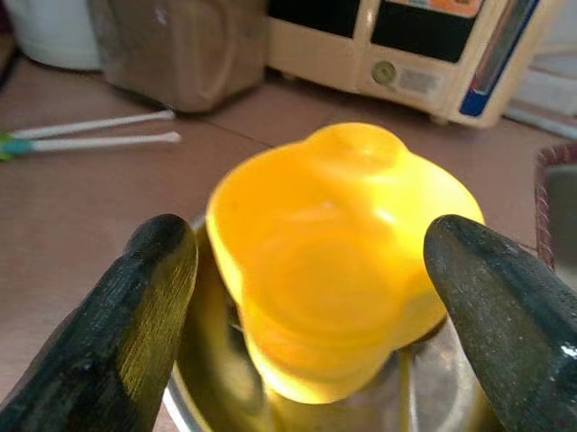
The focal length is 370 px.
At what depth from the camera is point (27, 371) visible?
5.4cm

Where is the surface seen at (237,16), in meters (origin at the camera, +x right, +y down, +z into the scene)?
(-0.042, -0.155, 0.279)

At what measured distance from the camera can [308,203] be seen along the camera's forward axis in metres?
0.191

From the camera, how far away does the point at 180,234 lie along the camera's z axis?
3.54 inches

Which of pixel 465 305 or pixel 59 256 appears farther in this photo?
pixel 59 256

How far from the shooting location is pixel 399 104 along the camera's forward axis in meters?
0.373

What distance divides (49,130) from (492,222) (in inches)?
12.86

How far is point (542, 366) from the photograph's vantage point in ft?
0.198

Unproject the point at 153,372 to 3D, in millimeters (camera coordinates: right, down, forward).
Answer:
(-27, 30, 70)

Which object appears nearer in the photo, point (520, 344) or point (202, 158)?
point (520, 344)

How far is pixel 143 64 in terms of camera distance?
28.3cm

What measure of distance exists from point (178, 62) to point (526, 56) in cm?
26.4

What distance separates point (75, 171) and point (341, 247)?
0.184 metres

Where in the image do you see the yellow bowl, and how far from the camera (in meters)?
(338, 261), 0.186 meters

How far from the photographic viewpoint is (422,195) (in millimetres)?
178

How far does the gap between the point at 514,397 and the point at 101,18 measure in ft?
1.101

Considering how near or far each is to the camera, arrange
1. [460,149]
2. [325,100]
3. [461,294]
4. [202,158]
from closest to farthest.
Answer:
[461,294] < [202,158] < [460,149] < [325,100]

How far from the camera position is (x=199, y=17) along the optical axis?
25.3 cm
